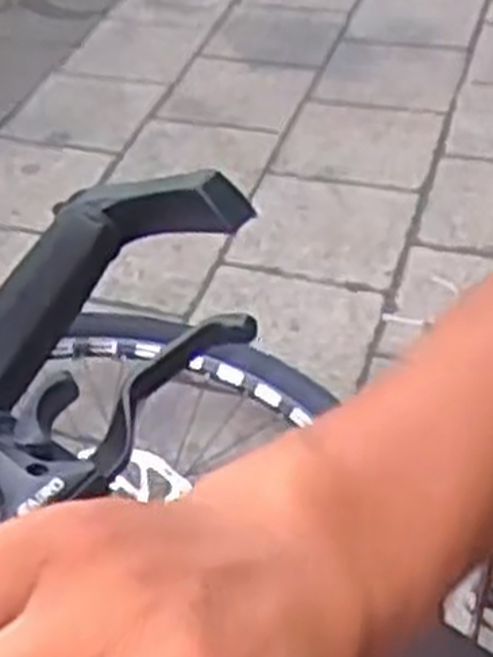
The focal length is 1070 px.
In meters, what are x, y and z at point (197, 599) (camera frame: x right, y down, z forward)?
(-0.011, 0.060, 0.240)

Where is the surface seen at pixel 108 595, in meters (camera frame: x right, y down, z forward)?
(-0.029, 0.057, 0.229)

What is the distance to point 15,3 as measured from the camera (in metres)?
2.133

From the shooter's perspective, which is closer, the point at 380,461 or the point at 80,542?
the point at 80,542

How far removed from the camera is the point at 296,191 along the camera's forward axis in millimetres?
1628

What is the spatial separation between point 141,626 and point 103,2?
6.455 ft

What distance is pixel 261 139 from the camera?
5.412 feet

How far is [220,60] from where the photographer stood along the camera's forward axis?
78.31 inches

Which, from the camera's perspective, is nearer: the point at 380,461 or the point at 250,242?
the point at 380,461

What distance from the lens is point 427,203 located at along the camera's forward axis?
159.2 centimetres

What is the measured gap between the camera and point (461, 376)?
1.094ft

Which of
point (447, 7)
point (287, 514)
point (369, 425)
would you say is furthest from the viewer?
point (447, 7)

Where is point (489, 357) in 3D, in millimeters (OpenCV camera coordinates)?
(73, 8, 338)

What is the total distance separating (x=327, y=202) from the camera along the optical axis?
1.621m

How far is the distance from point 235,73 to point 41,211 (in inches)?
23.94

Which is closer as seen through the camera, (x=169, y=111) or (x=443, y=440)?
(x=443, y=440)

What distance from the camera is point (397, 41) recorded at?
203.9 cm

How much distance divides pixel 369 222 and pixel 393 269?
0.348ft

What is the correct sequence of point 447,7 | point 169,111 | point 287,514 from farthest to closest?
point 447,7 → point 169,111 → point 287,514

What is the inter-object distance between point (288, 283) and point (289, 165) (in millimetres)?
252

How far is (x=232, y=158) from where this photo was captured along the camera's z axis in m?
1.636

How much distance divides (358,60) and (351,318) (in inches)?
29.11

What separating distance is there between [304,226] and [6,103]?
698 millimetres
